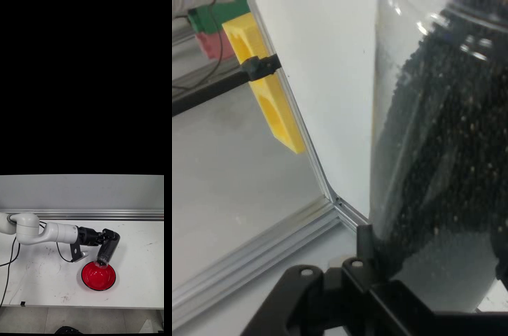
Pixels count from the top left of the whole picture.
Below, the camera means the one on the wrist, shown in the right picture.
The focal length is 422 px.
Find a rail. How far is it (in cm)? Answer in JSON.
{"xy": [280, 245], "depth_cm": 90.6}
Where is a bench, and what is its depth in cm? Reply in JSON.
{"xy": [329, 84], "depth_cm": 55.3}
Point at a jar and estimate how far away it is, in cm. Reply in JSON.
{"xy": [476, 153], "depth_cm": 12.3}
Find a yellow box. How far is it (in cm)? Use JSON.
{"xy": [269, 98], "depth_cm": 87.7}
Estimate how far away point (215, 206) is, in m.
1.133
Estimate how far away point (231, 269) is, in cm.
86.7
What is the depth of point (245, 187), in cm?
117.5
